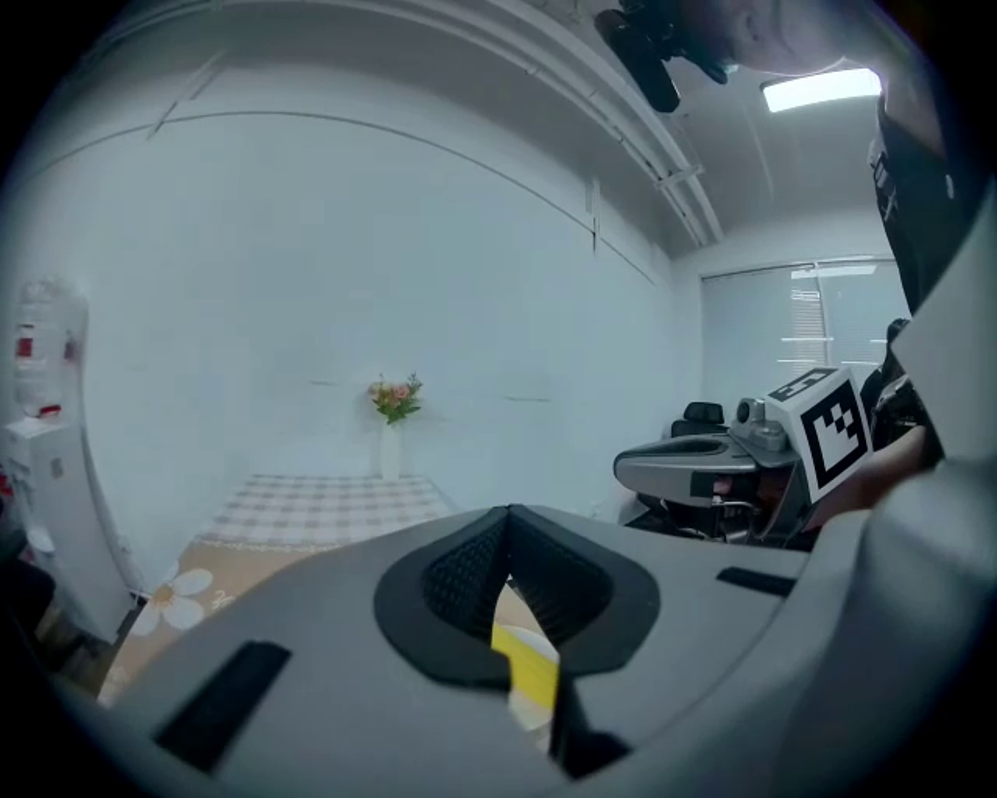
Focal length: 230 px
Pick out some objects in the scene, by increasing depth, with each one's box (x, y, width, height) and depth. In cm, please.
- white flower vase: [380, 424, 22, 58]; 71.9 cm
- black office chair: [671, 402, 56, 36]; 157.7 cm

